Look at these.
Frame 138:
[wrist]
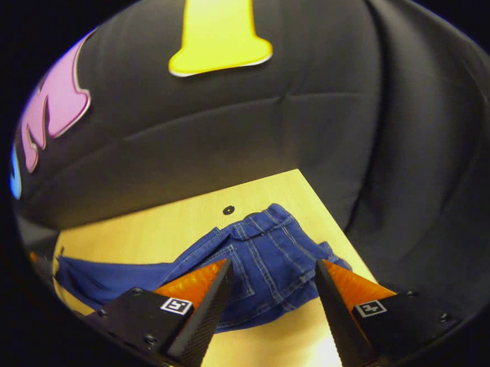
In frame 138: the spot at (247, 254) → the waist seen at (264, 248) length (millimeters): 27
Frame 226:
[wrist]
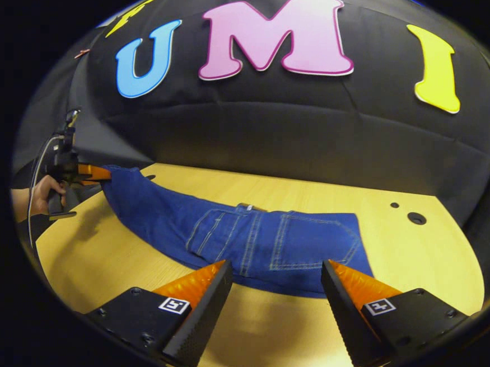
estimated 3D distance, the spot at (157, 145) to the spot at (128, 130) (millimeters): 206
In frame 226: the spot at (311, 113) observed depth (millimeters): 366
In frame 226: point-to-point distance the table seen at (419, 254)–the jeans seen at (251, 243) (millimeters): 324
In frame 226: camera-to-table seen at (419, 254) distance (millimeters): 188
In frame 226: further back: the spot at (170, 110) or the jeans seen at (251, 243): spot at (170, 110)
